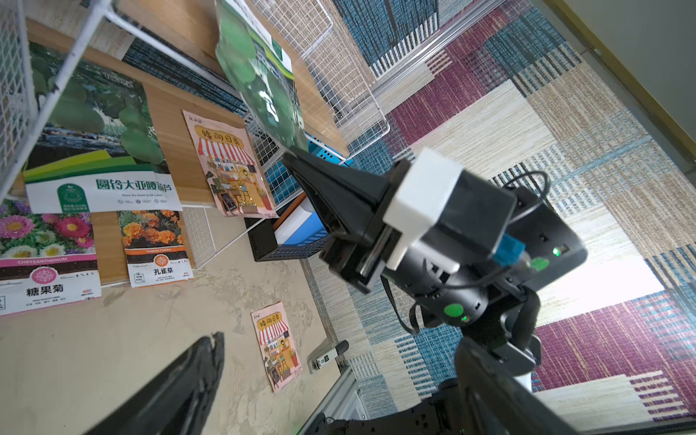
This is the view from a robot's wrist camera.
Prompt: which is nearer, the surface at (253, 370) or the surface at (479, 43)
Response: The surface at (253, 370).

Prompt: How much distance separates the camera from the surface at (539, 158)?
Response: 61.6 centimetres.

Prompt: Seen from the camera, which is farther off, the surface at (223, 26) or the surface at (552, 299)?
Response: The surface at (552, 299).

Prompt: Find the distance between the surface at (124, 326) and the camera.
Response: 39.0 centimetres.

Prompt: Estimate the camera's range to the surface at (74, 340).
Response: 33.8 centimetres.

